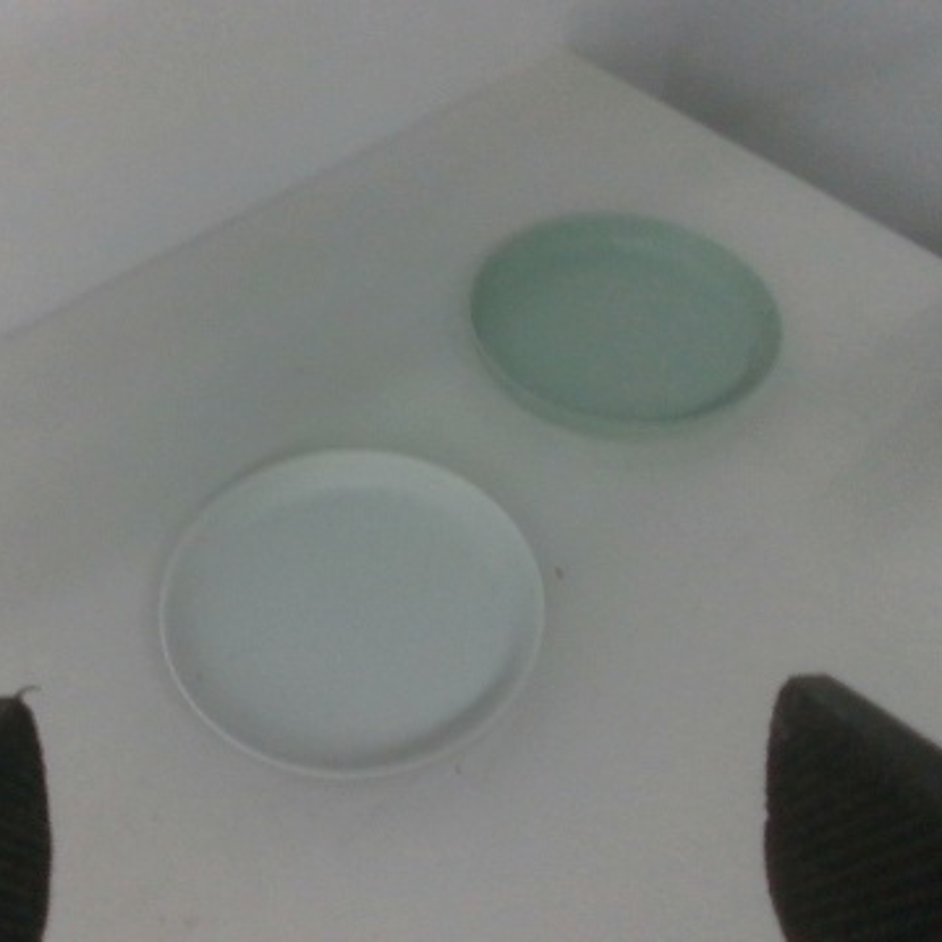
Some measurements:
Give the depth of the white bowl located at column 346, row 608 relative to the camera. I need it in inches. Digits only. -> 24.2
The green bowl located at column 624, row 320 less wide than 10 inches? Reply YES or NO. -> YES.
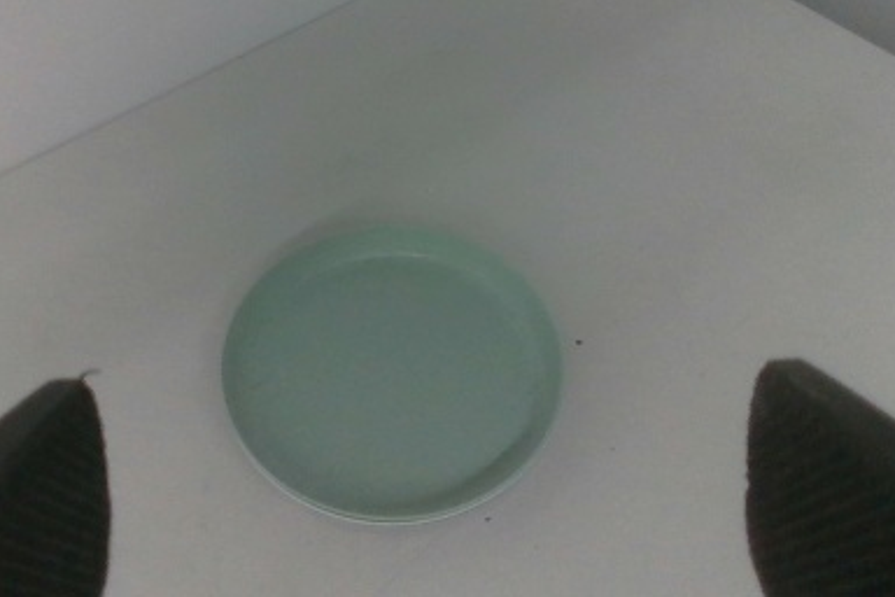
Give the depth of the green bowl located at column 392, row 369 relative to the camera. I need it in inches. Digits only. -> 24.3
